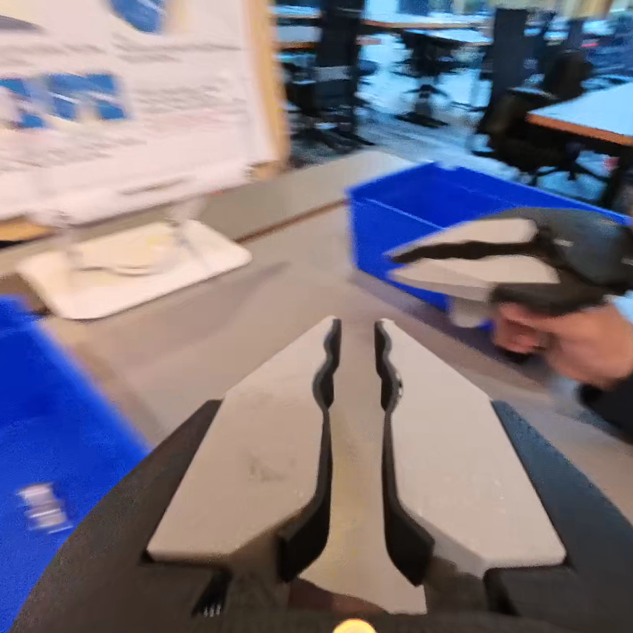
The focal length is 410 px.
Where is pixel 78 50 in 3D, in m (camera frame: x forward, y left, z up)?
(0.374, 0.183, 0.205)

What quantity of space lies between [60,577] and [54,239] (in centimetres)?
64.2

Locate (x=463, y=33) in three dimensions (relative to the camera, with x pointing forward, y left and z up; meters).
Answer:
(4.426, -1.538, 2.839)

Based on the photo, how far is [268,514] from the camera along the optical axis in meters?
0.068

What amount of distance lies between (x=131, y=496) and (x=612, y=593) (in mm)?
78

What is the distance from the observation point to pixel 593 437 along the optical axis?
13.29 inches

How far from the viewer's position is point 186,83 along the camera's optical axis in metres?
0.436

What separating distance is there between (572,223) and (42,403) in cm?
43.2

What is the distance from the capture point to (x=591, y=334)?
0.278m

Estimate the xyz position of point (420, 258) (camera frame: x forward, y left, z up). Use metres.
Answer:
(0.289, -0.074, 0.038)

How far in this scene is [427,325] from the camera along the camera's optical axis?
0.470 metres

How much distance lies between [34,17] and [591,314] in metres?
0.455

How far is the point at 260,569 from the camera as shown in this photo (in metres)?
0.063

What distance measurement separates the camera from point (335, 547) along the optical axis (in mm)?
267

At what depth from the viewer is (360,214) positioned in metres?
0.513

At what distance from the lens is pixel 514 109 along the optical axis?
212.3 centimetres
